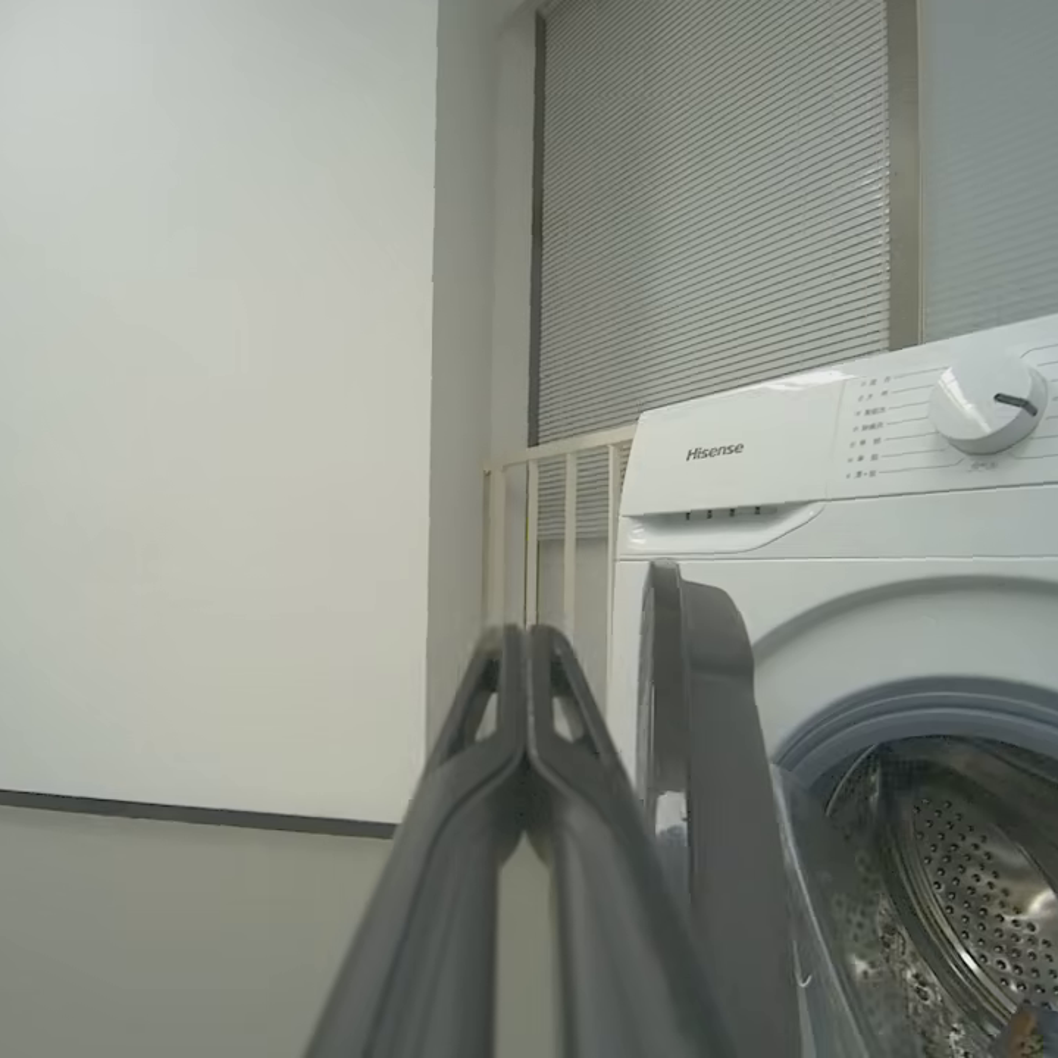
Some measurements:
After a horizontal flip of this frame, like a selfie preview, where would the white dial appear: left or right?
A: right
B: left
B

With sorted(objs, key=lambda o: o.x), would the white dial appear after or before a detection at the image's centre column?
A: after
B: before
A

